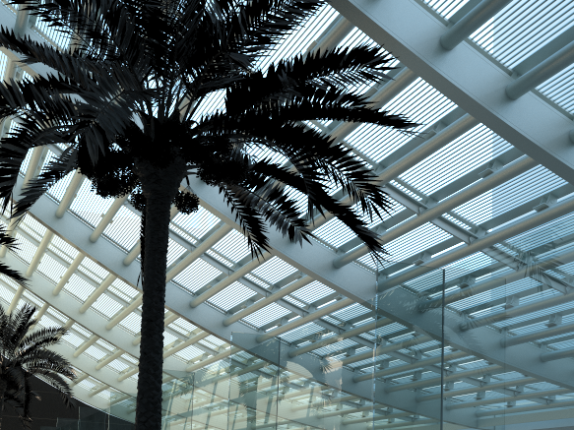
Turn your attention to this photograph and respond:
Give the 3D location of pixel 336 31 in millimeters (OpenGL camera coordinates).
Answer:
(557, 2093, -10841)

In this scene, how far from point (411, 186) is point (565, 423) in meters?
8.97

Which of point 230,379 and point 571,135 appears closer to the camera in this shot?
point 230,379

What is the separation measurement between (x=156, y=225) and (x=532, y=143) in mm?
4492

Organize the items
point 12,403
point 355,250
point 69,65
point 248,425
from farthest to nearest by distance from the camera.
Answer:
point 12,403
point 355,250
point 69,65
point 248,425

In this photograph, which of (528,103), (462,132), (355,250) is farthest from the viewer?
(355,250)

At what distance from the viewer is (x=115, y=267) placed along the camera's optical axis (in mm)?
20560

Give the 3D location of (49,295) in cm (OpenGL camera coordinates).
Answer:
(-719, -237, -2574)

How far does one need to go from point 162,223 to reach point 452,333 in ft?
13.1

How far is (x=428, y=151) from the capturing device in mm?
11862

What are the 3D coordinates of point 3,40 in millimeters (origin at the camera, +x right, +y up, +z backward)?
(-2670, 1613, -8400)

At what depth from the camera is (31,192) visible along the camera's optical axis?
10.4 metres

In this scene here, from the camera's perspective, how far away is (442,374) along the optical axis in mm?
5749

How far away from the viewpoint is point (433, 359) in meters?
5.76

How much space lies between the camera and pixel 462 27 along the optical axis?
990 centimetres

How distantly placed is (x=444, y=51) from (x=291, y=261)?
6.26 metres

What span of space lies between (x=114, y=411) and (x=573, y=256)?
32.0 feet

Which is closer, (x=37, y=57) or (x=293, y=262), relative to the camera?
(x=37, y=57)

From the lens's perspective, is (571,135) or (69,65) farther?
(571,135)

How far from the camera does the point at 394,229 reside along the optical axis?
1404 cm

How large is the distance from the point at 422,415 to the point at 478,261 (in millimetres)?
1054

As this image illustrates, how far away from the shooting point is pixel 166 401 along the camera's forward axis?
10671 mm

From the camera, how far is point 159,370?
840 centimetres
